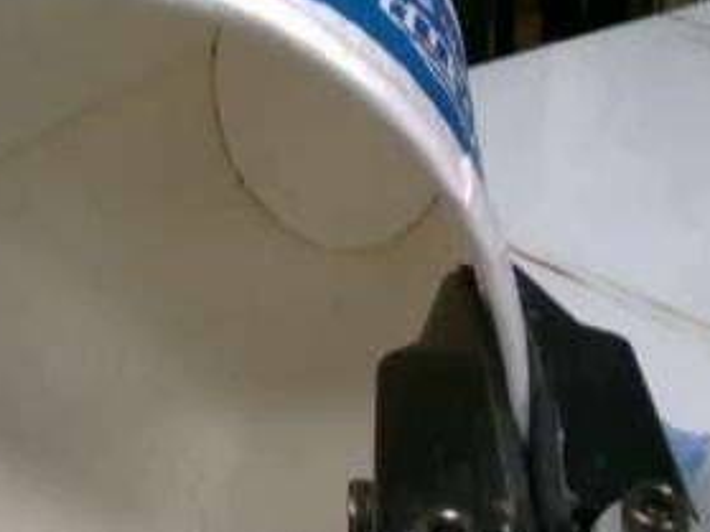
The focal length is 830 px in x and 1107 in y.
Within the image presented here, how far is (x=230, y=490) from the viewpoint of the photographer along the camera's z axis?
178 millimetres

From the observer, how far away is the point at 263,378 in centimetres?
18.3

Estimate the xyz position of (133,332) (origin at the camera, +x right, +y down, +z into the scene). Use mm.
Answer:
(-46, 11, 175)

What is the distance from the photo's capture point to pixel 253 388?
18.2 cm

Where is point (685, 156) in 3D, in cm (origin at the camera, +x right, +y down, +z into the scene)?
(24.7, -6.1, 59.7)

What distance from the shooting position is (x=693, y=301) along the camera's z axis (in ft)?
1.528

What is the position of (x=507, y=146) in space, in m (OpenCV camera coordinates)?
(0.121, -0.070, 0.640)

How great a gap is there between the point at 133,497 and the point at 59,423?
0.019 meters

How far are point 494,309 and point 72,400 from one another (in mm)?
96

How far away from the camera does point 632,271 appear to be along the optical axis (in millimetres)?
495

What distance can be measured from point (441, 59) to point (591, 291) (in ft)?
1.207

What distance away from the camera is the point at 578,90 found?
2.300 ft

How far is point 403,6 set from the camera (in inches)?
5.54

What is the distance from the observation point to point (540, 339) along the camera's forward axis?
11.6 centimetres

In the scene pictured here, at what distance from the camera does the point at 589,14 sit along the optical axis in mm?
2279
